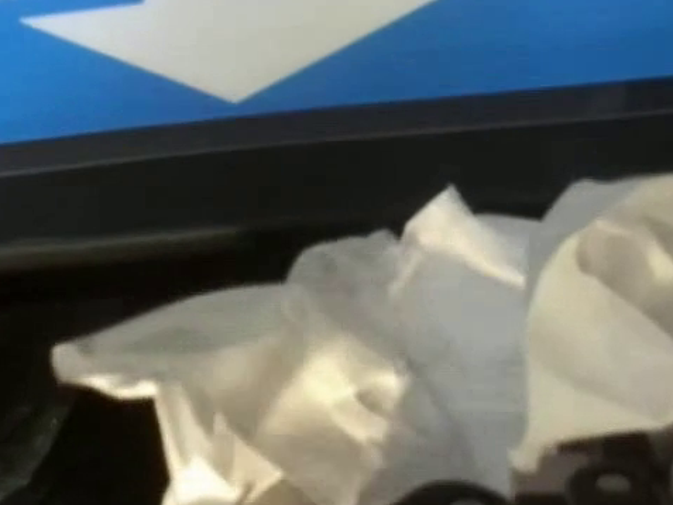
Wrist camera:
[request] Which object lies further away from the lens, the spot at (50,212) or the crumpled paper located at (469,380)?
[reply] The spot at (50,212) sits farther back.
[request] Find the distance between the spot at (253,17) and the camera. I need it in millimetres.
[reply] 207 mm.
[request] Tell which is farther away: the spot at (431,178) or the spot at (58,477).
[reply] the spot at (58,477)
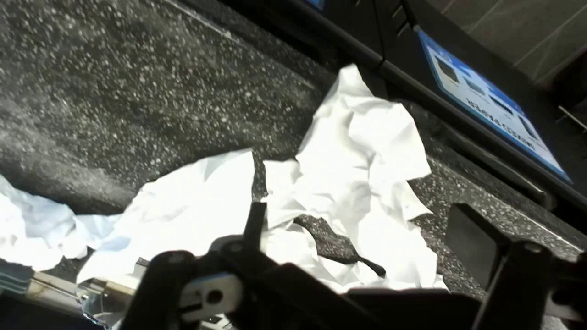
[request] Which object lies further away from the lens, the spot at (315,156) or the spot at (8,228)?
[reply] The spot at (8,228) sits farther back.
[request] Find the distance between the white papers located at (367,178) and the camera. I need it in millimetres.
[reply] 232 mm.
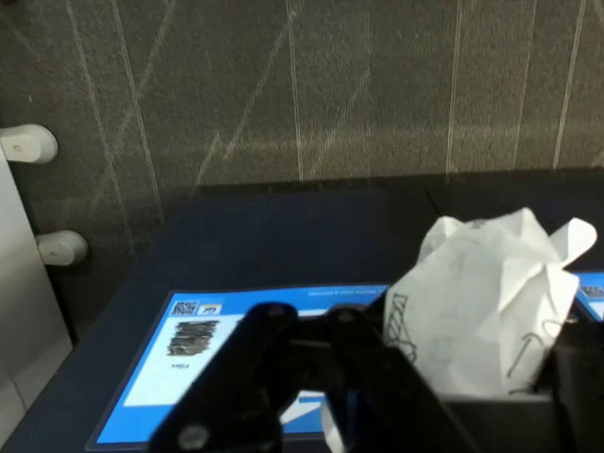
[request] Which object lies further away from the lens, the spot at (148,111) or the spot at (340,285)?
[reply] The spot at (148,111) sits farther back.
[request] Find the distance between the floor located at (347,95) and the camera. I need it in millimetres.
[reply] 884 mm.
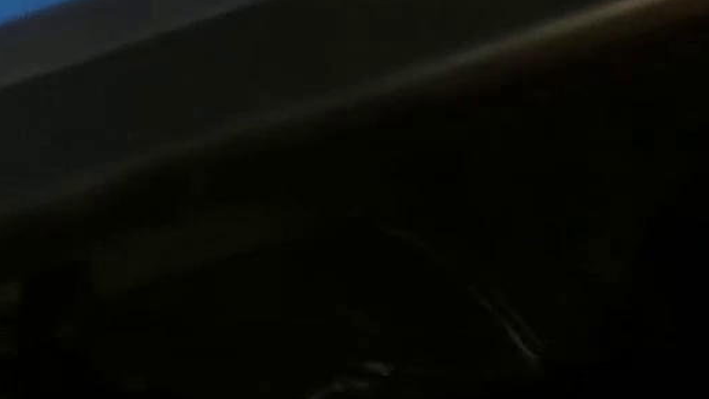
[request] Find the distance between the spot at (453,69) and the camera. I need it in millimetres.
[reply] 105 mm.
